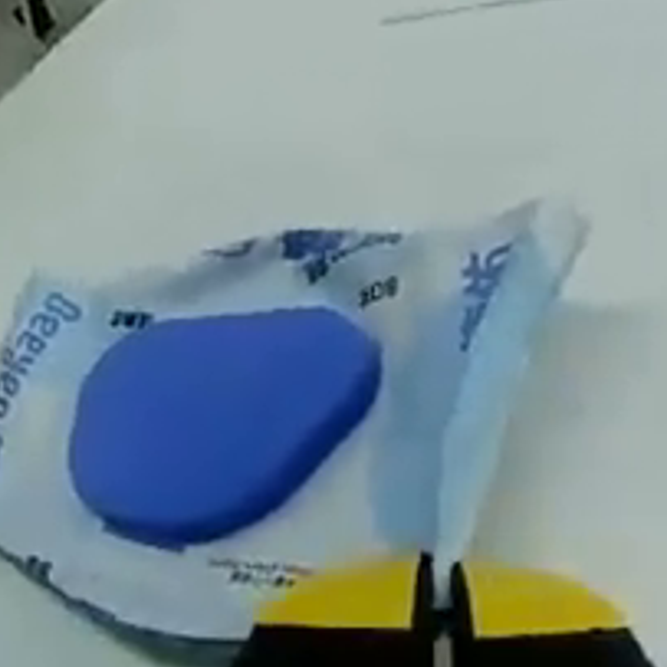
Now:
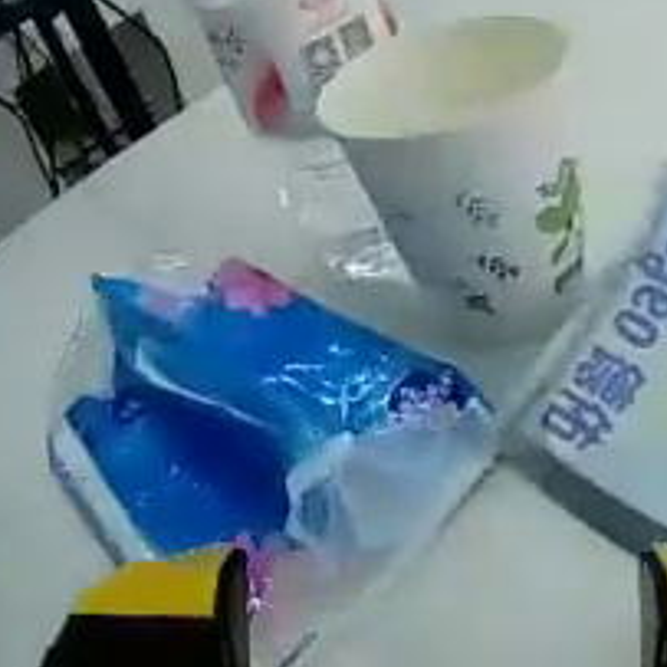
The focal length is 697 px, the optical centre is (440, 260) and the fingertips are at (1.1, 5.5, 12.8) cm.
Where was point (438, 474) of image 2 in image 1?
out of view
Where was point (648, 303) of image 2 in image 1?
[4, 386]
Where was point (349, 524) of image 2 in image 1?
out of view
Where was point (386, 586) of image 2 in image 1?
out of view
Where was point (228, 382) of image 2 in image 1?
out of view
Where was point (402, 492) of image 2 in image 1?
out of view
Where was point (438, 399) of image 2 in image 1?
out of view
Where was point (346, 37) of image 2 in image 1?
out of view
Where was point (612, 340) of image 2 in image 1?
out of view
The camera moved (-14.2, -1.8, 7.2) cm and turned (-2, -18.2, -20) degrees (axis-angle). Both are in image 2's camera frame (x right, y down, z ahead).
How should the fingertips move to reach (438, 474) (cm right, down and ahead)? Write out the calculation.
Same point in image 1: out of view, so can't triangulate
Estimated depth ≈ 15.9 cm
Right of the camera ≈ 0.0 cm
Down from the camera ≈ 5.1 cm
Offset = (right, down, depth) − fingertips = (0.0, 5.1, 15.9) − (1.1, 5.5, 12.8) = (-1.1, -0.4, 3.1) cm
If I closed now, would that point be between the fingertips? no
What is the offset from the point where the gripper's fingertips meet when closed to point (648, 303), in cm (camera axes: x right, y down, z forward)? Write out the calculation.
Same point in image 1: (4, 386)
Lens distortion: too large to triangulate
Estimated depth ≈ 17.6 cm
Right of the camera = (x − centre x) × depth / focal length = (648 − 440) × 17.6 / 697 = 5.3 cm
Down from the camera = (y − centre y) × depth / focal length = (303 − 260) × 17.6 / 697 = 1.1 cm
Offset = (right, down, depth) − fingertips = (5.3, 1.1, 17.6) − (1.1, 5.5, 12.8) = (4.2, -4.4, 4.8) cm
If I closed now, would that point be between the fingertips? no
